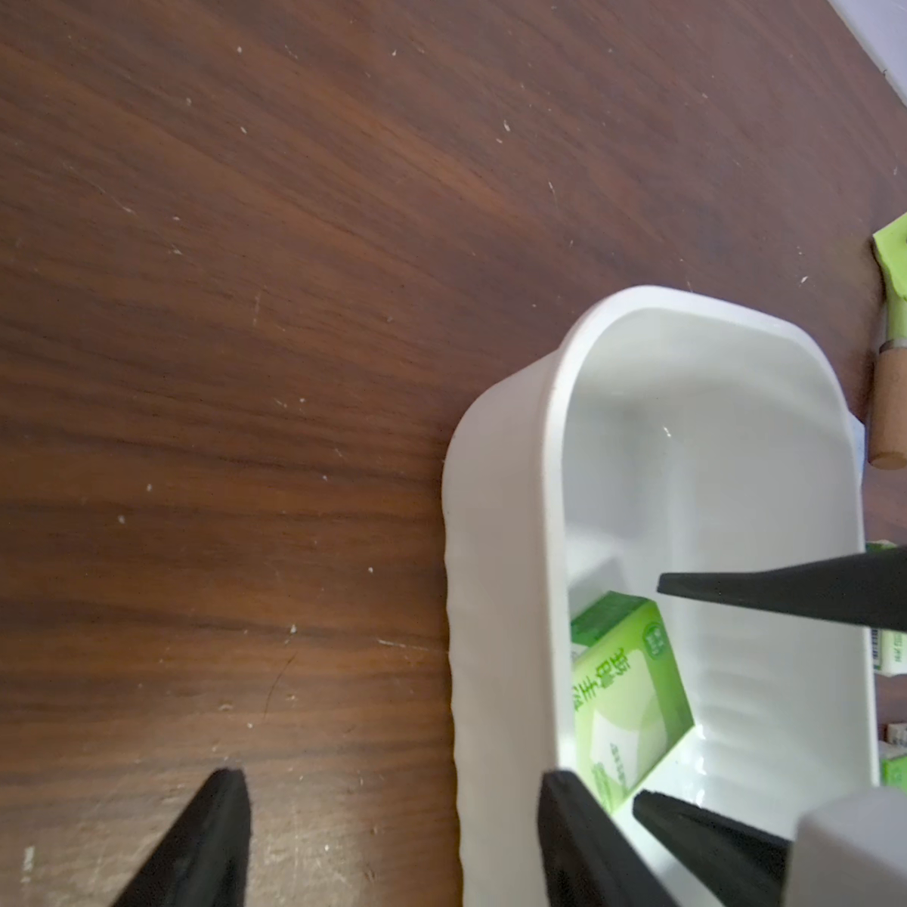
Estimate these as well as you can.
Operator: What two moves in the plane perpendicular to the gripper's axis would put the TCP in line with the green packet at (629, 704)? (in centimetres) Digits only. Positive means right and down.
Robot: 7.5, 5.1
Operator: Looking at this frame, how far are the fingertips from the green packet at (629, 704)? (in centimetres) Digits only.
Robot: 10.9
